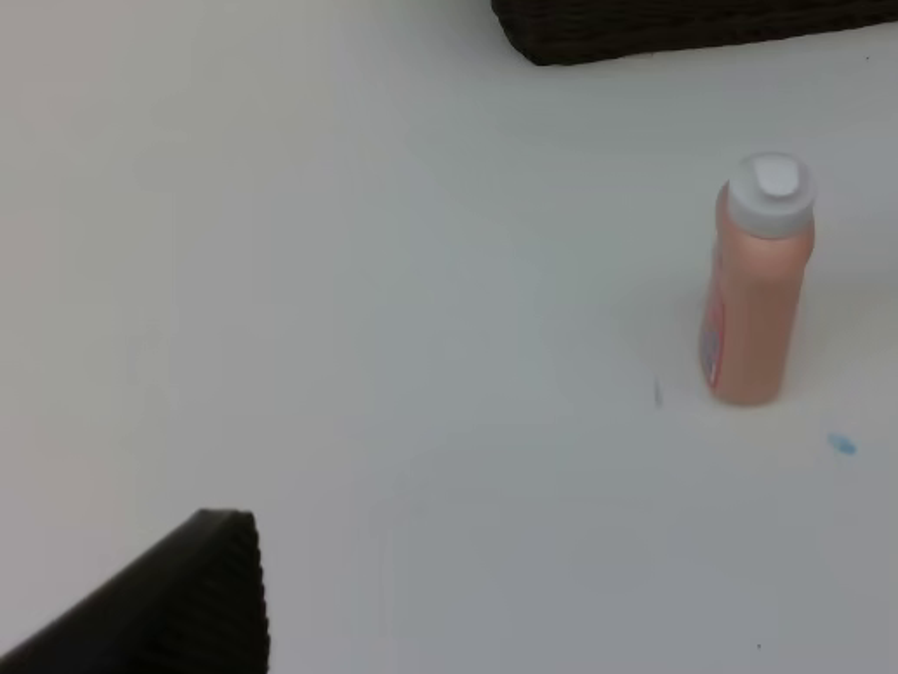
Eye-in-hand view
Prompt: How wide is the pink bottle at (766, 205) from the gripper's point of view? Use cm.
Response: About 3.1 cm across.

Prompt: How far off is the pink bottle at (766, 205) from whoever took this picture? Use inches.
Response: About 13.4 in.

